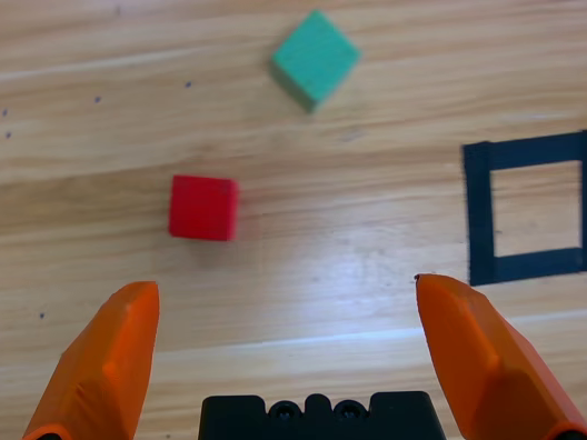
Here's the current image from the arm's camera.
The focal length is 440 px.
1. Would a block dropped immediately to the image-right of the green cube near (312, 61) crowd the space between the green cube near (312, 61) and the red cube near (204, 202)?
No
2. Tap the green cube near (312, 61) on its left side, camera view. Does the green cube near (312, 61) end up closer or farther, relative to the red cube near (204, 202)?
Farther
